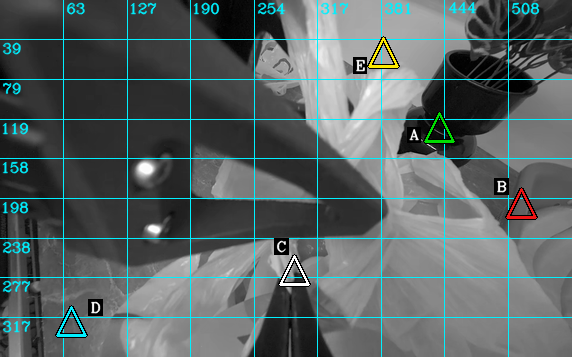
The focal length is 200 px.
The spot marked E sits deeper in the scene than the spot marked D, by 312 millimeters.
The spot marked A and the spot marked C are 267 millimeters apart.
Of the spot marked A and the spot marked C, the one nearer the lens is the spot marked C.
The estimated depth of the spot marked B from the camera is 225 millimeters.
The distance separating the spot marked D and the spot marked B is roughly 505 millimeters.
